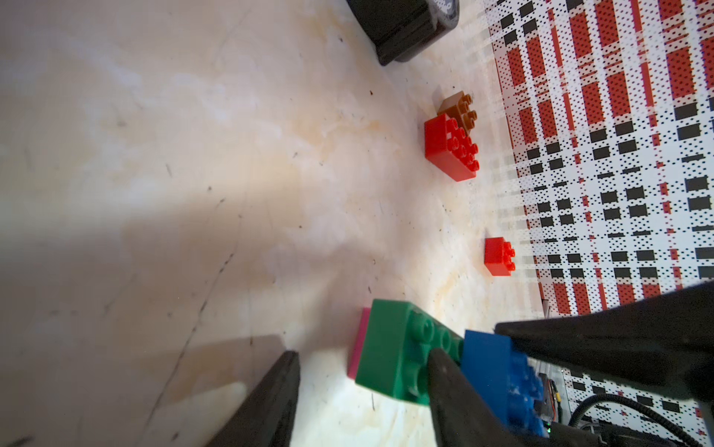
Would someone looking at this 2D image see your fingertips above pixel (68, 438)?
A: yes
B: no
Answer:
A
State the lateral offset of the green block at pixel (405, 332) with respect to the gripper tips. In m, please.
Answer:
0.017 m right.
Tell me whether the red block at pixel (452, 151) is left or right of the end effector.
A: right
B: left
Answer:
A
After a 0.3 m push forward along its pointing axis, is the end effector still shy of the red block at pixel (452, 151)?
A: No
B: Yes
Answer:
A
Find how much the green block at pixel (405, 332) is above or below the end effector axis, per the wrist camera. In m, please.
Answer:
0.010 m up.
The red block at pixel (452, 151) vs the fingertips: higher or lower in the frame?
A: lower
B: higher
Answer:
B
